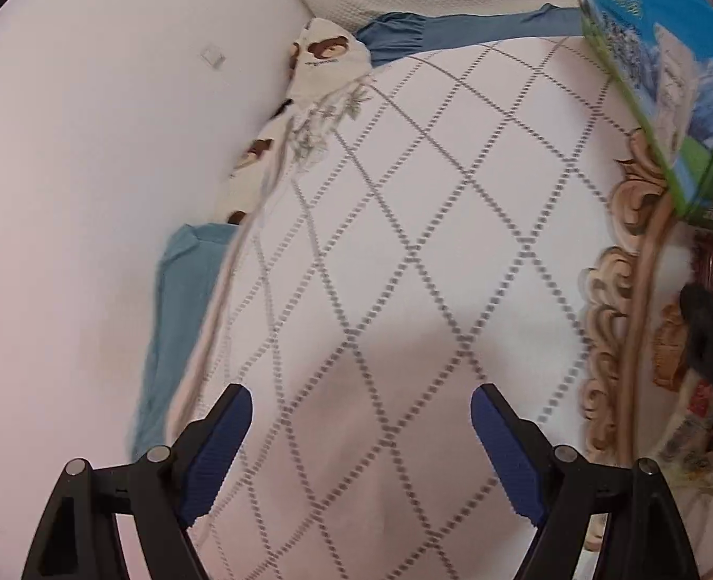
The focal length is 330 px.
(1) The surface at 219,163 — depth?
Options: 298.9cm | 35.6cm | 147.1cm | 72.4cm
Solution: 72.4cm
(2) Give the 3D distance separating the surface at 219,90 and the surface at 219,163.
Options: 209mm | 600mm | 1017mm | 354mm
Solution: 209mm
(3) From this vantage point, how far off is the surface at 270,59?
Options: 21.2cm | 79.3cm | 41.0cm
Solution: 79.3cm
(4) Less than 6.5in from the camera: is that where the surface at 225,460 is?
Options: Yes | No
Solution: Yes
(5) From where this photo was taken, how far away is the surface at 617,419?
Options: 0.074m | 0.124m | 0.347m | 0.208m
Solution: 0.124m
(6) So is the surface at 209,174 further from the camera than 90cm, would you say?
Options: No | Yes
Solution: No
